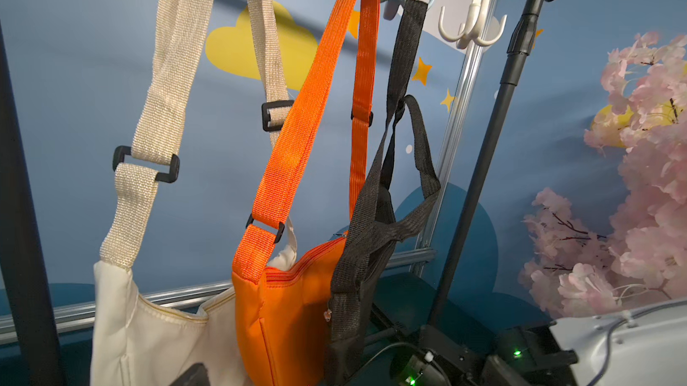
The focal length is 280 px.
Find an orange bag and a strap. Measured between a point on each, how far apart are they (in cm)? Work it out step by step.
Orange bag: at (281, 301), depth ≈ 26.1 cm
Strap: at (281, 178), depth ≈ 21.8 cm
Difference across the image ≈ 10.2 cm
Depth difference = 26.1 - 21.8 = 4.3 cm
Straight-line distance = sqrt(difference across the image^2 + depth difference^2) = sqrt(10.2^2 + 4.3^2) = 11.1 cm
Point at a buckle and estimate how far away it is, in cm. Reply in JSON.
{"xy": [122, 150], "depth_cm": 17.9}
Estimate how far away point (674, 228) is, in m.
0.369
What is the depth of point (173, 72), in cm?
17.8
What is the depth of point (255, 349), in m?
0.249
